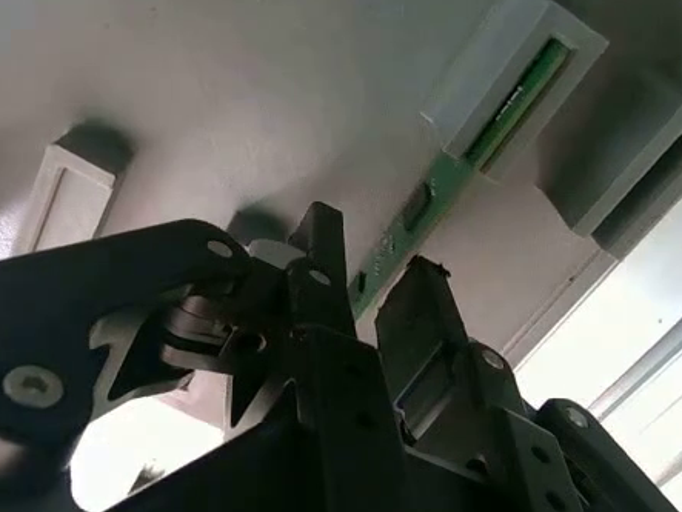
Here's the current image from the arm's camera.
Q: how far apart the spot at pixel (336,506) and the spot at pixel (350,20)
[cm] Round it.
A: Around 11 cm.
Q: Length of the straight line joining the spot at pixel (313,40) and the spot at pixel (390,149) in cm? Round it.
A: About 3 cm, straight-line.
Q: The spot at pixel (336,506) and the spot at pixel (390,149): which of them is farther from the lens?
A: My answer is the spot at pixel (390,149).
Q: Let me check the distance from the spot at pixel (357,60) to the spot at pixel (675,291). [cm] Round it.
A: It comes to 12 cm.
